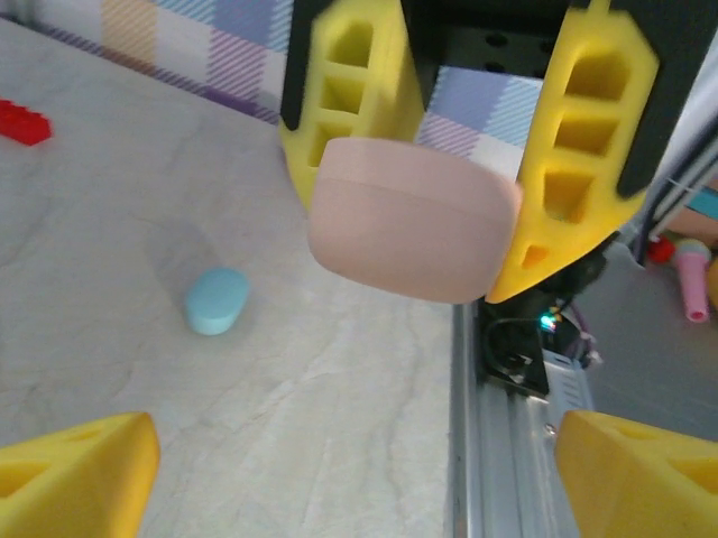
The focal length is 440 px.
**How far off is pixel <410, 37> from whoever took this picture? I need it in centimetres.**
10.5 centimetres

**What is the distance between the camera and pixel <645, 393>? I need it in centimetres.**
45.3 centimetres

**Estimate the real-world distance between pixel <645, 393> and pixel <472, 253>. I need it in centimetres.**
48.8 centimetres

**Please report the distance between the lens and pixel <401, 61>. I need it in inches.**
4.1 inches

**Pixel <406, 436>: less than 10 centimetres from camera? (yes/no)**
No

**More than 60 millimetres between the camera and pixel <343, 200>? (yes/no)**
Yes

